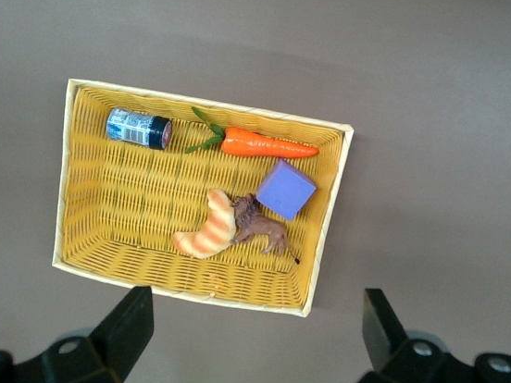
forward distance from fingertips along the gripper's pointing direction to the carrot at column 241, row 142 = 14.5 inches.
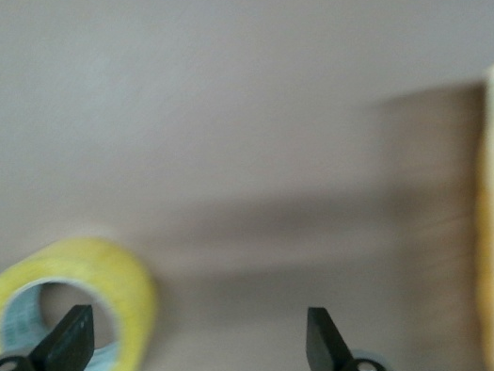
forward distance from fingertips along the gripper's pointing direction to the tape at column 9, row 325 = 2.8 inches.
